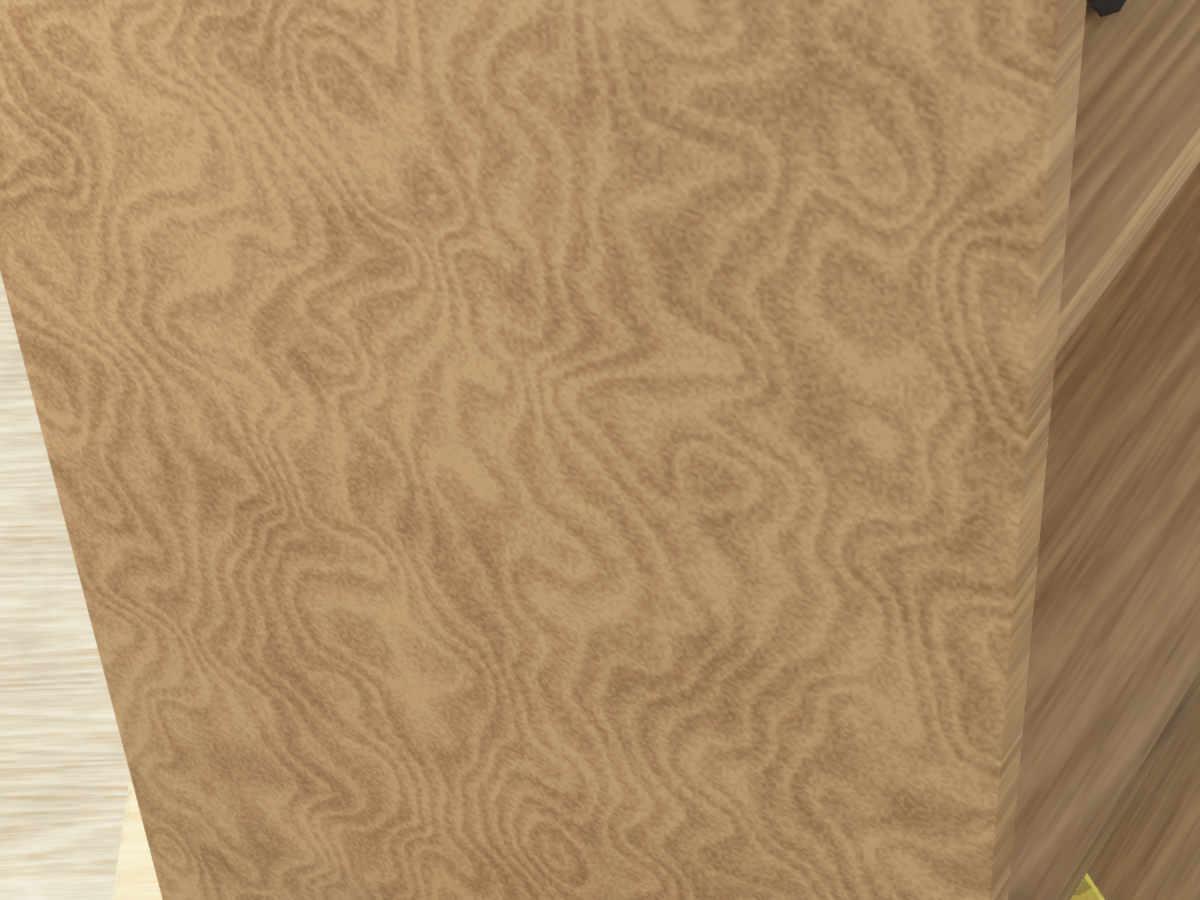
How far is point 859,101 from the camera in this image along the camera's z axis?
0.421m

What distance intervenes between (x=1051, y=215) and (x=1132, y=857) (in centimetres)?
42.6

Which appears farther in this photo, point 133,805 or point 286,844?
point 133,805

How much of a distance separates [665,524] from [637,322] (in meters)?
0.047

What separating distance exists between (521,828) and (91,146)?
173 millimetres

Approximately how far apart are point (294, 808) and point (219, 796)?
0.084 feet

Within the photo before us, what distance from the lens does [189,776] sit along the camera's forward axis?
2.227 ft

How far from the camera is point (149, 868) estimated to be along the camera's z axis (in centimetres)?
83.3

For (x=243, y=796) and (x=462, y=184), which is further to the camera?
(x=243, y=796)

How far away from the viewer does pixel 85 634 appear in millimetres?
2143

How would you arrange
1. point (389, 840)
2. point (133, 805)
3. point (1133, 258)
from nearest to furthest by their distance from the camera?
point (389, 840)
point (1133, 258)
point (133, 805)

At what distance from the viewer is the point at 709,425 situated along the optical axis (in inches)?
19.23

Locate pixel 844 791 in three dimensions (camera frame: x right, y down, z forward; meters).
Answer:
(0.045, 0.063, 0.535)

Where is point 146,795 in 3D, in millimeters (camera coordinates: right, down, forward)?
(-109, 83, 698)

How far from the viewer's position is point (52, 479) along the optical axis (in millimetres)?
2260

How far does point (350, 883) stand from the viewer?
668 millimetres

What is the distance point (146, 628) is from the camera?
64.4 cm

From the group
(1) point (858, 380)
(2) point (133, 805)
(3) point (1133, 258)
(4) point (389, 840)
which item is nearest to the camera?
(1) point (858, 380)

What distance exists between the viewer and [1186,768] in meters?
0.830

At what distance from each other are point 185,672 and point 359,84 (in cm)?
20.6

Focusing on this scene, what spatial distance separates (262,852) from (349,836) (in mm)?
38

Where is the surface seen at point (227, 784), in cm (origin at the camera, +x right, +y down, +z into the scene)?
(-8.6, 7.7, 67.1)
